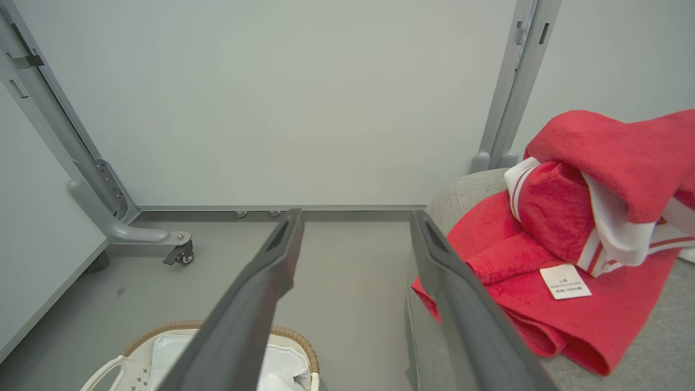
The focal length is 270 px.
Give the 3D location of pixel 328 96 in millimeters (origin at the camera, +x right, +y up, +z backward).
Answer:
(-40, 213, -574)

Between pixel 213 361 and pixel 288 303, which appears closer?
pixel 213 361

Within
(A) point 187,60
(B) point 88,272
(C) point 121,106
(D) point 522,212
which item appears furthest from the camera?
(B) point 88,272

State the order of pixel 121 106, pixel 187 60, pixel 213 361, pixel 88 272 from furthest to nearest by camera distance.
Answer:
pixel 88 272
pixel 121 106
pixel 187 60
pixel 213 361

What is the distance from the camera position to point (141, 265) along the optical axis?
70.1 cm

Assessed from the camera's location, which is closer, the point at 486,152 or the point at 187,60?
the point at 187,60

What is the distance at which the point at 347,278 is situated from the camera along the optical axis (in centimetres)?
64.1

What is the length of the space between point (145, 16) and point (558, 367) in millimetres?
771

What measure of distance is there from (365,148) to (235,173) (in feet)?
1.14

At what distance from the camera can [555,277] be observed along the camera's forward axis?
212mm

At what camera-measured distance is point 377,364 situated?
1.593 feet

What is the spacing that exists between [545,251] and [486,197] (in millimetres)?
99

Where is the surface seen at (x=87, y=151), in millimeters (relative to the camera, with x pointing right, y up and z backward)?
(-666, 110, -654)

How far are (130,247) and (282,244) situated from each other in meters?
0.91

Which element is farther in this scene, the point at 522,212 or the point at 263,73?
the point at 263,73

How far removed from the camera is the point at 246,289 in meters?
0.07

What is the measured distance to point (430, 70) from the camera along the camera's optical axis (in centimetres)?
53.6

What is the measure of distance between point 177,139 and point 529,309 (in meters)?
0.75

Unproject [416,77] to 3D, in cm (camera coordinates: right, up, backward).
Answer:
(14.3, 24.2, -54.5)

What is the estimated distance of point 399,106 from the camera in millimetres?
582

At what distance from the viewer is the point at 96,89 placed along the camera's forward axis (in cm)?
57.4

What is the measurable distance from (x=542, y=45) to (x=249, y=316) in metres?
0.68

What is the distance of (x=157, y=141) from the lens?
65.0 centimetres
